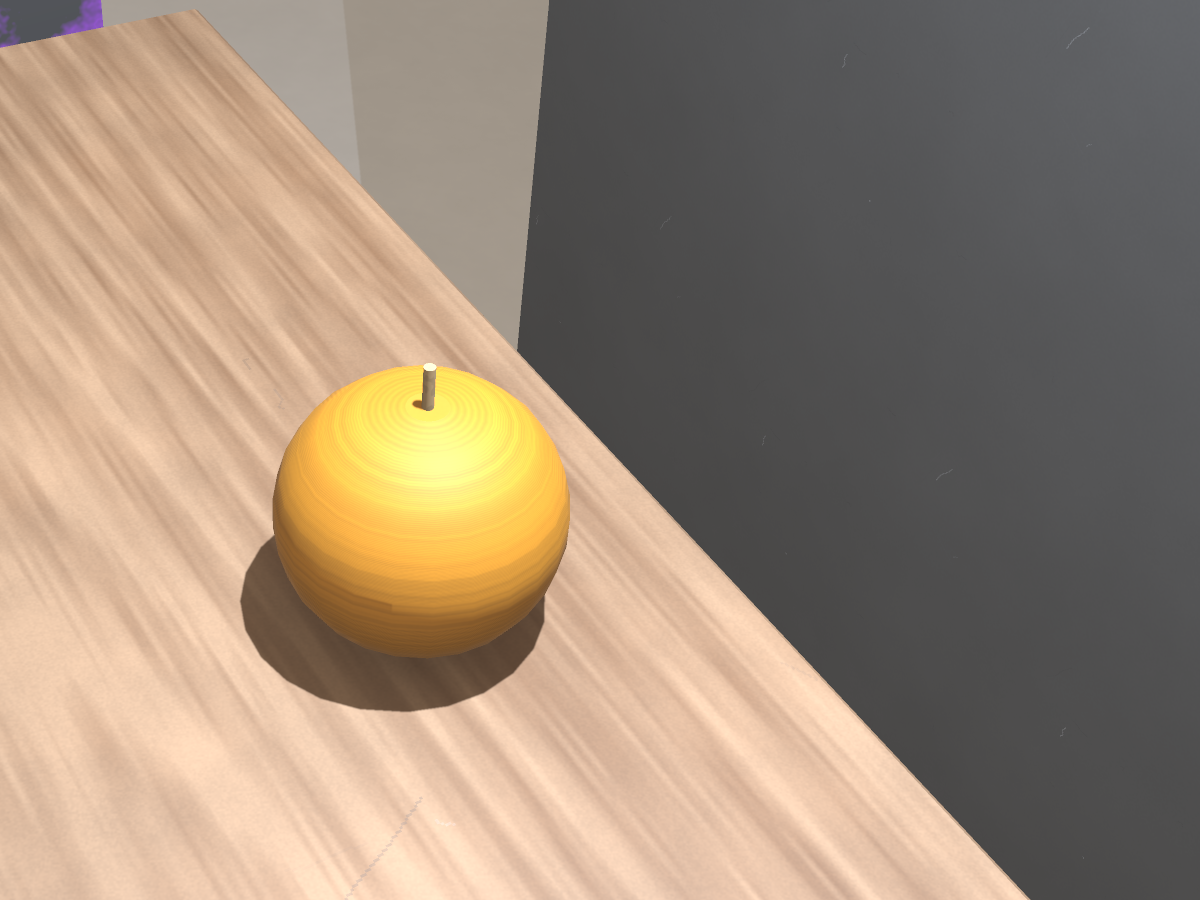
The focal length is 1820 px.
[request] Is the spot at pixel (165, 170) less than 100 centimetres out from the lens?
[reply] yes
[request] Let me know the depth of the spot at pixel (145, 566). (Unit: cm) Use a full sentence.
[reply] The camera depth at the spot at pixel (145, 566) is 39.8 centimetres.
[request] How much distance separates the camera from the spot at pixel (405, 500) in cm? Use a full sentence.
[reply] The spot at pixel (405, 500) appears at a camera distance of 34.9 centimetres.
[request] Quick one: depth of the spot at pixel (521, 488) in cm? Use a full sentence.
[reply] Along the camera's viewing axis, the spot at pixel (521, 488) is 35.8 centimetres out.
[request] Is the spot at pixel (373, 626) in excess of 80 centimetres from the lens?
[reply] no
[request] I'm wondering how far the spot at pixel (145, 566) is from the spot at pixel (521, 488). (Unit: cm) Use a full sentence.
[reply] The Euclidean distance from the spot at pixel (521, 488) to the spot at pixel (145, 566) measures 9.5 centimetres.
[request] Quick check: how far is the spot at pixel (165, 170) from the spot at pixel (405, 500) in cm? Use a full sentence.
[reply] Taking depth into account, the spot at pixel (165, 170) and the spot at pixel (405, 500) are 20.6 centimetres apart.
